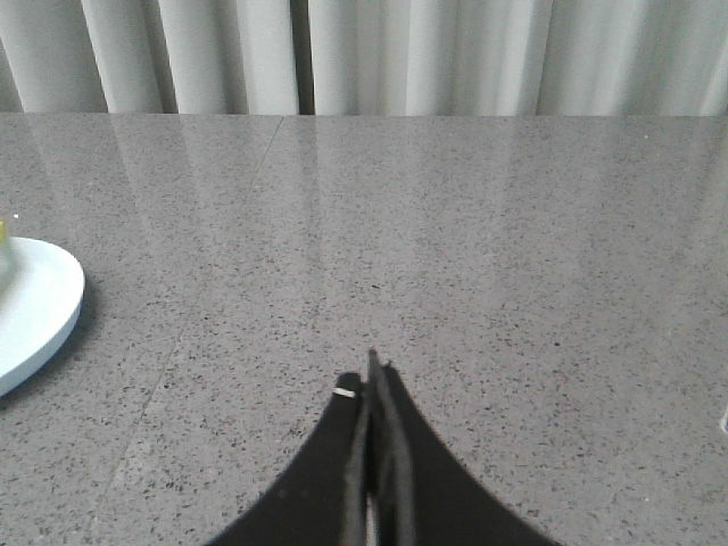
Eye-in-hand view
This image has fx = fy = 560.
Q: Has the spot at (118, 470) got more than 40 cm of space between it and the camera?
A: No.
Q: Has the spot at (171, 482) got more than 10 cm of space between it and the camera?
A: Yes.
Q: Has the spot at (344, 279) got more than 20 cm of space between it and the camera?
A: Yes.
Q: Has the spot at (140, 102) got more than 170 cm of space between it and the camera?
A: No.
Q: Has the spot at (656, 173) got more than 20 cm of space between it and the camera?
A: Yes.
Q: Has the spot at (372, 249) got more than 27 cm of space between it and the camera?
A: Yes.
